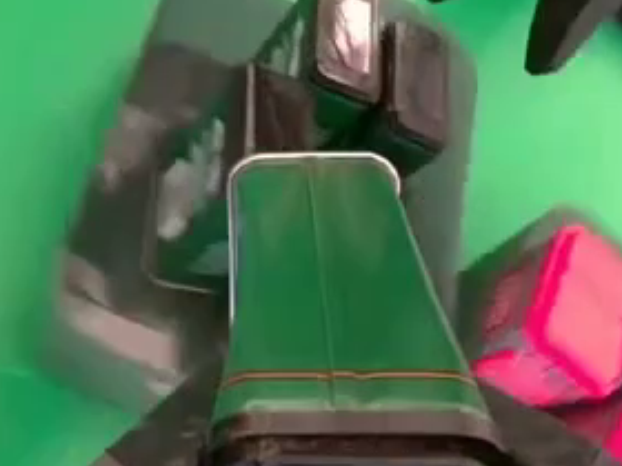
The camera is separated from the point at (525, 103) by 519 millimetres.
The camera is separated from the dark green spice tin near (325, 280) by 116 millimetres.
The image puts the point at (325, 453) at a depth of 82 millimetres.
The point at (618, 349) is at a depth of 314 millimetres.
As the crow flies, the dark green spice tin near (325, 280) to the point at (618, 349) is 239 millimetres.
